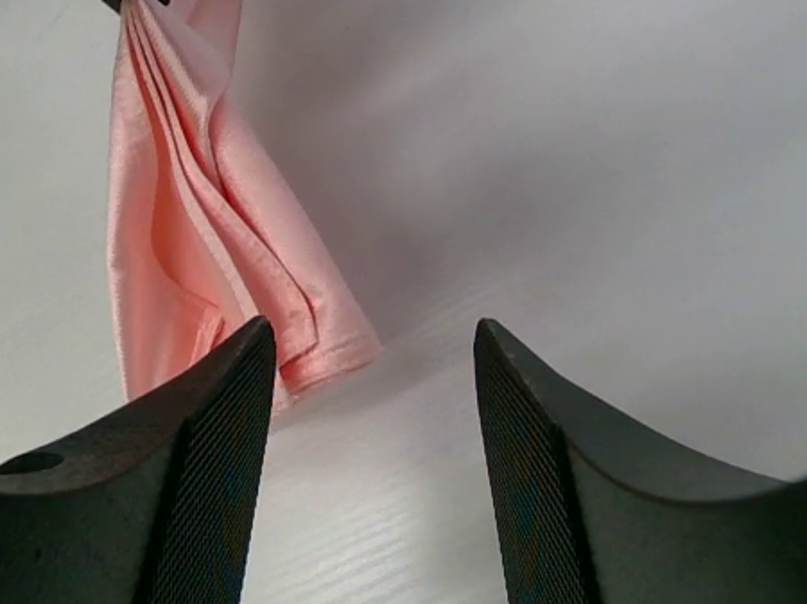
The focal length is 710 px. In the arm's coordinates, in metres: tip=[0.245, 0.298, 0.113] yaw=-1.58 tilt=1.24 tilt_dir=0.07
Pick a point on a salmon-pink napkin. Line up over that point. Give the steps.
Salmon-pink napkin: at (214, 244)
Spot straight below the gripper: (442, 403)
Offset right in the picture ≈ -0.051 m
Offset up in the picture ≈ 0.034 m
Picture right, in the arm's axes = (cos(yaw), sin(yaw)) = (cos(-1.58), sin(-1.58)) = (-0.009, -1.000)
Picture up, in the arm's axes = (-sin(yaw), cos(yaw)) = (1.000, -0.009)
Move = offset right * picture right + offset up * picture up = -0.051 * (-0.009, -1.000) + 0.034 * (1.000, -0.009) = (0.034, 0.051) m
Goal = tip + move = (0.245, 0.298) + (0.034, 0.051) = (0.279, 0.349) m
Distance to move = sqrt(0.034^2 + 0.051^2) = 0.061 m
Already lined up (within 0.02 m)? 0.061 >= 0.02, so no
